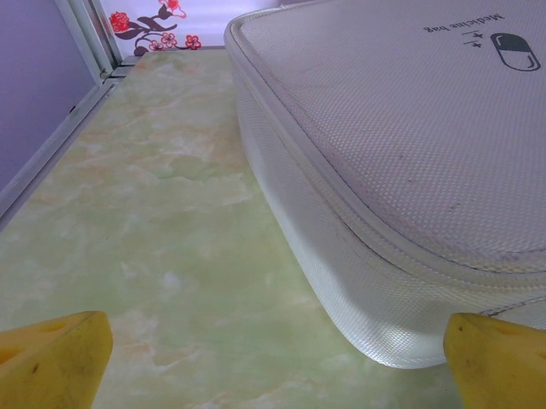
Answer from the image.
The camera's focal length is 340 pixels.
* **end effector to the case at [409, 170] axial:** 34 millimetres
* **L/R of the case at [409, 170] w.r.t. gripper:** right
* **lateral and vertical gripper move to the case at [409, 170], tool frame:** right 43 millimetres and up 28 millimetres
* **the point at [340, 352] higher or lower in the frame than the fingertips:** lower
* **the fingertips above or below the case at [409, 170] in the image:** below
